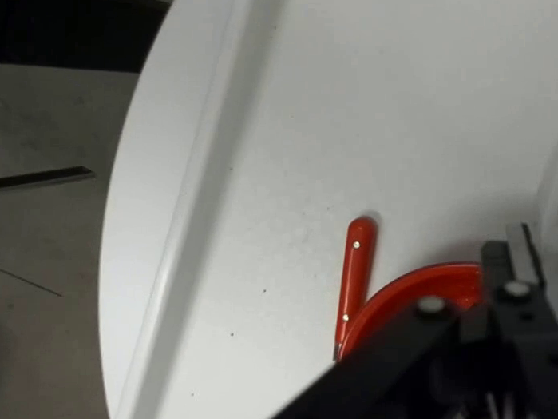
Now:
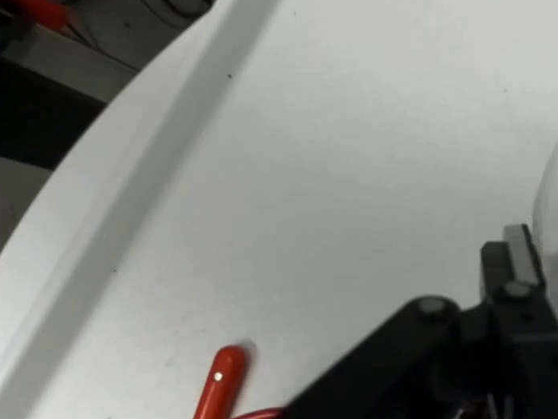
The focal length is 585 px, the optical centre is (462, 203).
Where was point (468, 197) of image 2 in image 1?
[551, 58]
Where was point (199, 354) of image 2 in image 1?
[330, 230]
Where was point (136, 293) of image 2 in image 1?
[257, 185]
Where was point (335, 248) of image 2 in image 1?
[433, 121]
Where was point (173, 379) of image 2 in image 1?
[312, 252]
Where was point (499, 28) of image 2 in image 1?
out of view
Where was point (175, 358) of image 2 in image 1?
[309, 235]
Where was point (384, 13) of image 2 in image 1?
out of view
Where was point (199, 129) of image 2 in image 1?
[273, 24]
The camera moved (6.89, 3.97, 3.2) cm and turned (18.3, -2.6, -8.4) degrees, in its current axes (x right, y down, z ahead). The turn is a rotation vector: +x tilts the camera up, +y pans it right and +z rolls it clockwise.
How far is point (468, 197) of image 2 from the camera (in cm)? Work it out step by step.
Match in image 1: (551, 58)
Lens distortion: small
Corrected for the turn = (551, 58) rotated by (-18.3, 2.6, 8.4) degrees = (582, 263)
Disparity in x = 582 − 468 = 114 px
Pixels from centre = 582 − 462 = 120 px
Depth = (focal length × move right − pixels from centre × move ahead) / disparity = (585 × 6.89 − 120 × 3.2) / 114 = (4030.65 − 384) / 114 = 3646.65 / 114 = 32.0 cm
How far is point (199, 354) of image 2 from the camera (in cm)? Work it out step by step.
Match in image 1: (330, 230)
Lens distortion: small
Corrected for the turn = (330, 230) rotated by (-18.3, 2.6, 8.4) degrees = (333, 405)
Disparity in x = 333 − 199 = 134 px
Pixels from centre = 333 − 462 = -129 px
Depth = (focal length × move right − pixels from centre × move ahead) / disparity = (585 × 6.89 − (-129) × 3.2) / 134 = (4030.65 − (-412.8)) / 134 = 4443.45 / 134 = 33.2 cm
